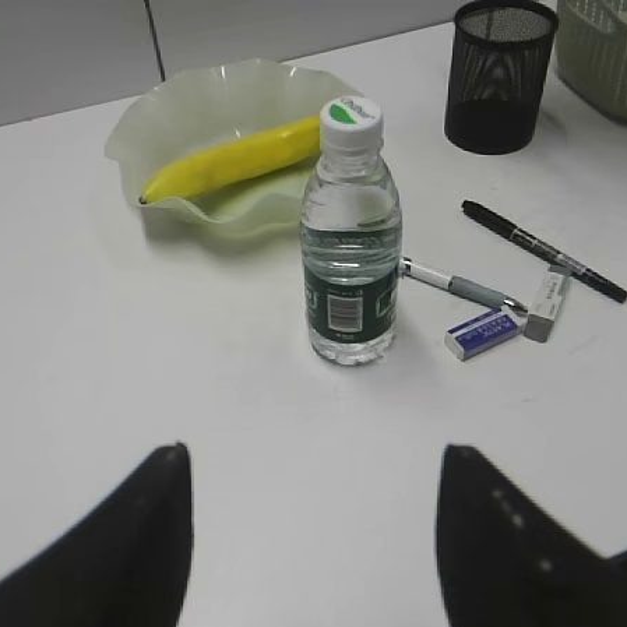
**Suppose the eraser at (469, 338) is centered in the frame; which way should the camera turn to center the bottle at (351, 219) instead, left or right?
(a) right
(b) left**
b

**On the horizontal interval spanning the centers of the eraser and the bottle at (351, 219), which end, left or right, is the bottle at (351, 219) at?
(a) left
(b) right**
a

